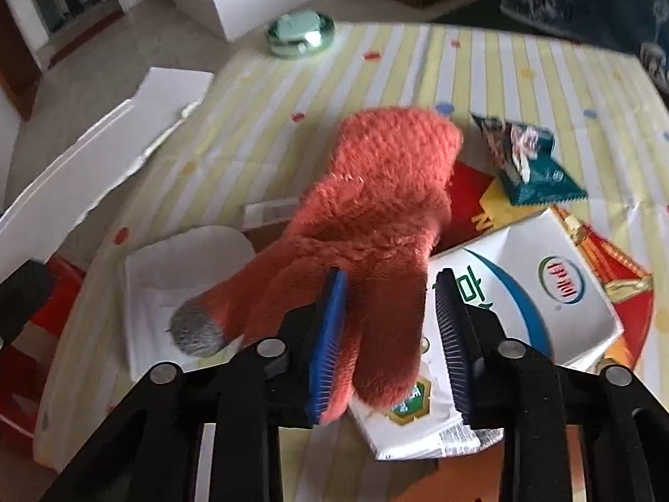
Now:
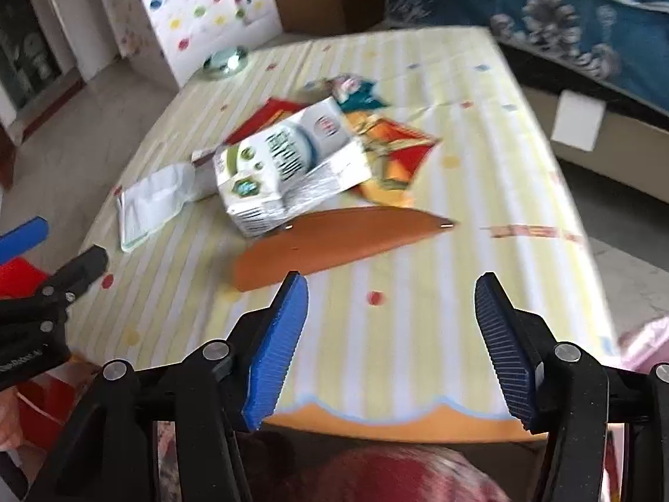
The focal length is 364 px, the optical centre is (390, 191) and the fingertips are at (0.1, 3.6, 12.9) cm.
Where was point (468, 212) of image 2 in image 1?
out of view
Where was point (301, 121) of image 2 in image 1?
[509, 256]
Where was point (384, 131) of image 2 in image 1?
[595, 258]
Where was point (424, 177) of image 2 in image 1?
[644, 352]
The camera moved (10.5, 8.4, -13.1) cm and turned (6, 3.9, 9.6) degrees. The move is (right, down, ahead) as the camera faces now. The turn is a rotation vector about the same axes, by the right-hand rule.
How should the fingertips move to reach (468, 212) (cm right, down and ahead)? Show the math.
Same point in image 1: out of view, so can't triangulate
Estimated depth ≈ 24.7 cm
Right of the camera = (x − centre x) × depth / focal length = (468 − 390) × 24.7 / 364 = 5.3 cm
Down from the camera = (y − centre y) × depth / focal length = (212 − 191) × 24.7 / 364 = 1.4 cm
From the fingertips = (right, down, depth) − fingertips = (5.3, 1.4, 24.7) − (0.1, 3.6, 12.9) = (5.2, -2.2, 11.8) cm
Between the fingers? no
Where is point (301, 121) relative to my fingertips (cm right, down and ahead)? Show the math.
Same point in image 1: (509, 256)
Lens distortion: small
With the camera's turn undone = (509, 256) rotated by (-6, -3.9, -9.6) degrees = (497, 275)
Parallax in x = 497 − 301 = 196 px
Pixels from centre = 497 − 390 = 107 px
Depth = (focal length × move right − pixels from centre × move ahead) / parallax = (364 × 10.5 − 107 × (-13.1)) / 196 = (3822 − (-1401.7)) / 196 = 5223.7 / 196 = 26.7 cm
Right of the camera ≈ -6.7 cm
Down from the camera ≈ -5.3 cm
From the fingertips = (right, down, depth) − fingertips = (-6.7, -5.3, 26.7) − (0.1, 3.6, 12.9) = (-6.8, -8.9, 13.8) cm
Between the fingers? no
